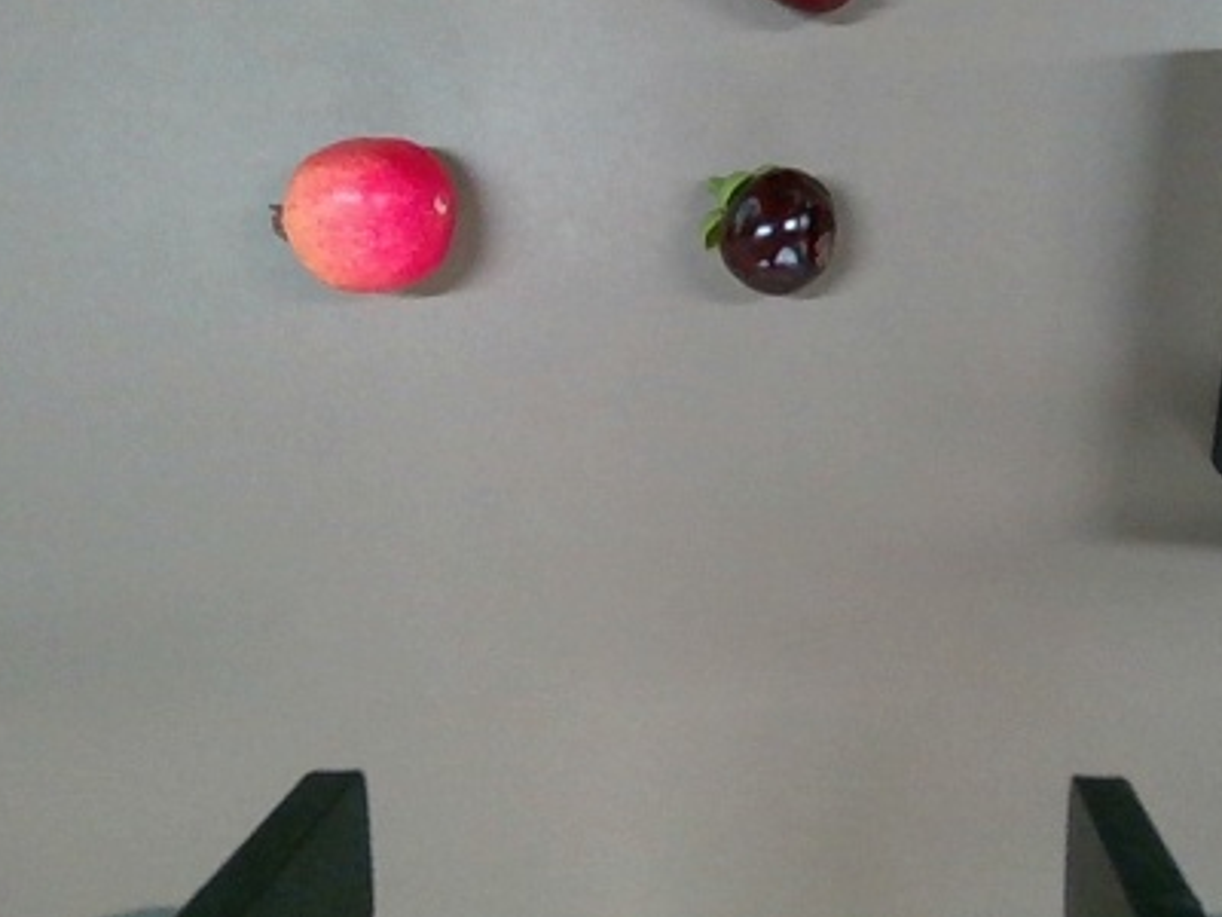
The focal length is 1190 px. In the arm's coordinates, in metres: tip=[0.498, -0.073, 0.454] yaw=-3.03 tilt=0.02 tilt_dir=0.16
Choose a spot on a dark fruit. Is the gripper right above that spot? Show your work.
Dark fruit: at (771, 224)
Going straight down, the gripper lands at: (791, 429)
Offset right in the image ≈ -0.006 m
Offset up in the image ≈ 0.104 m
Image right, in the arm's axes = (cos(yaw), sin(yaw)) = (cos(-3.03), sin(-3.03)) = (-0.994, -0.111)
Image up, in the arm's axes = (-sin(yaw), cos(yaw)) = (0.111, -0.994)
Move = offset right × image right + offset up × image up = -0.006 × (-0.994, -0.111) + 0.104 × (0.111, -0.994) = (0.018, -0.103) m
New position = tip + move = (0.498, -0.073) + (0.018, -0.103) = (0.516, -0.176) m
Length of the move = √(0.018² + (-0.103)²) = 0.105 m
Lined up (within 0.02 m)? 0.105 ≥ 0.02, so no
